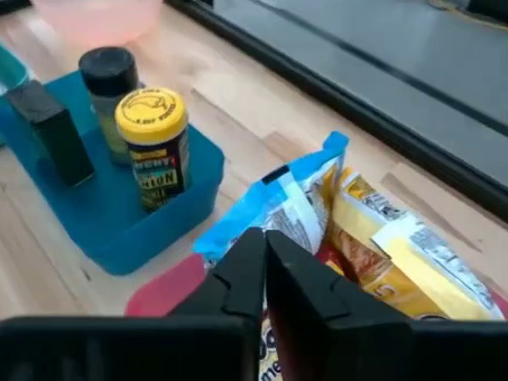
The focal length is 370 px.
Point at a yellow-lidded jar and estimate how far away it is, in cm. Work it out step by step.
Pixel: (153, 117)
Edges: (130, 155), (187, 136)
Size in the image = sqrt((187 - 130)^2 + (155 - 136)^2) = 60 px
True size: about 4.3 cm
Depth = focal length * true size / size in the image = 370 * 4.3 / 60 = 26.5 cm
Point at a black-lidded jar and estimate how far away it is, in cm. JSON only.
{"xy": [108, 66], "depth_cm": 28.7}
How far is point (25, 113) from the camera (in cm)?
28.4
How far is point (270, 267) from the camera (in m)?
0.087
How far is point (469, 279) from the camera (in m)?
0.169
